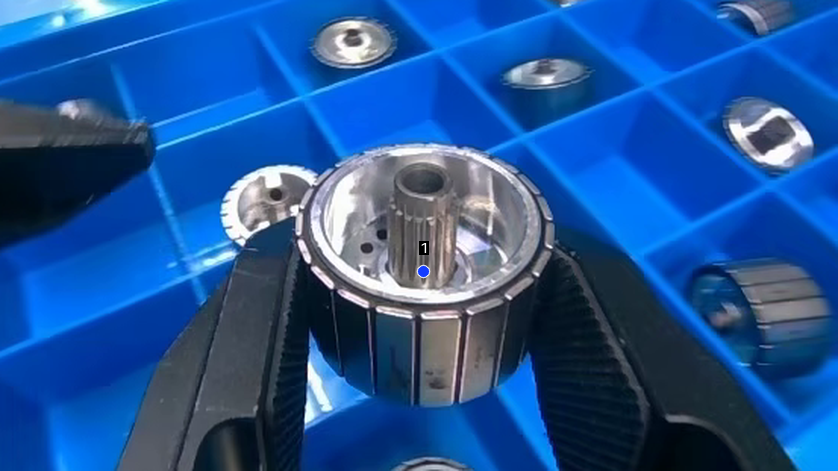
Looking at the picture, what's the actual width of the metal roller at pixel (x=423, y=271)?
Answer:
approximately 3.1cm
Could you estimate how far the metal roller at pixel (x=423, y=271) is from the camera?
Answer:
approximately 8.0cm
